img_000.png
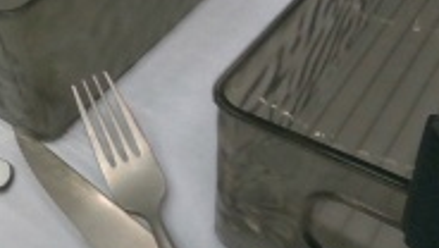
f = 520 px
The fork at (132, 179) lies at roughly 9in from the camera.
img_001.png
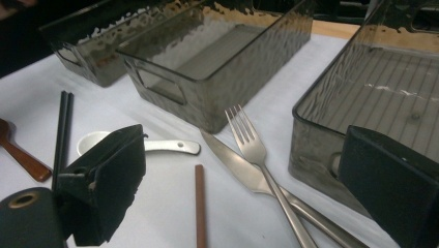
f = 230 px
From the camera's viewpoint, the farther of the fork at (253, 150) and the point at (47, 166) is the point at (47, 166).
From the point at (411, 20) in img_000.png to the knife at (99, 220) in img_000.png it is 8in.
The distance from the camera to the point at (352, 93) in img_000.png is 10in.
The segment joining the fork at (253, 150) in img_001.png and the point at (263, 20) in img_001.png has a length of 11in.
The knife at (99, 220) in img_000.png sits 8in from the camera.
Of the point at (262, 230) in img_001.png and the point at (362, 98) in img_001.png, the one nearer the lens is the point at (262, 230) in img_001.png.
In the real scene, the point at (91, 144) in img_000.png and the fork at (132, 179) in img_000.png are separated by 1in, point to point.
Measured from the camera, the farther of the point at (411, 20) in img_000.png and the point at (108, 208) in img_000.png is the point at (411, 20) in img_000.png.
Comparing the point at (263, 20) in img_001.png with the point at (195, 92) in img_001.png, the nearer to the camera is the point at (195, 92) in img_001.png.
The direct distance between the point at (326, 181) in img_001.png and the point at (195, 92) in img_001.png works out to 5in.
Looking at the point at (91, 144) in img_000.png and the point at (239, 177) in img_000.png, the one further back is the point at (91, 144) in img_000.png.
